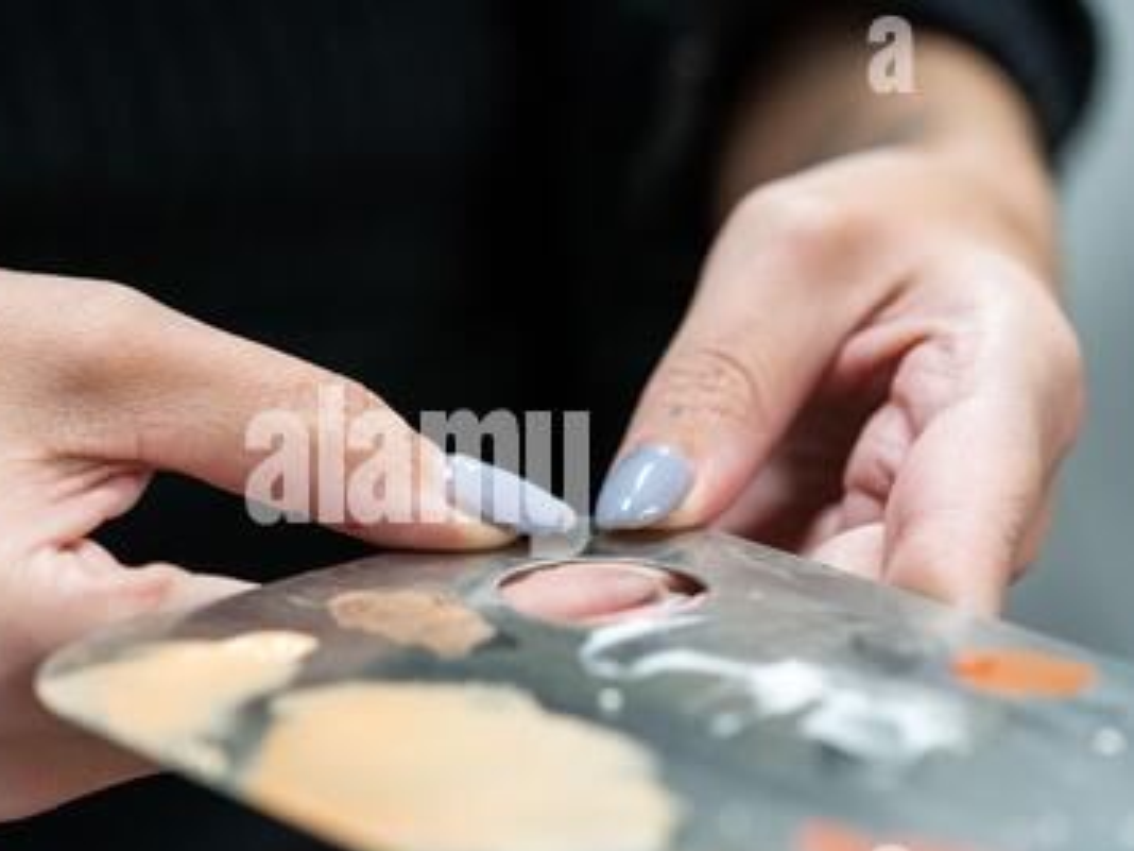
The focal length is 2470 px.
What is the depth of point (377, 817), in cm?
29.8
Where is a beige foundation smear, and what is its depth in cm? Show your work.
Location: (463, 782)
Edge pixels: (259, 747), (676, 820)
Apparent size = √((676 − 259)² + (820 − 747)²) = 423 px
Actual size ≈ 5.2 cm
Distance = focal length × actual size / apparent size = 2470 × 5.2 / 423 = 30.4 cm
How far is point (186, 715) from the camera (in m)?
0.32
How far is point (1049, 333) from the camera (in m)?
0.42
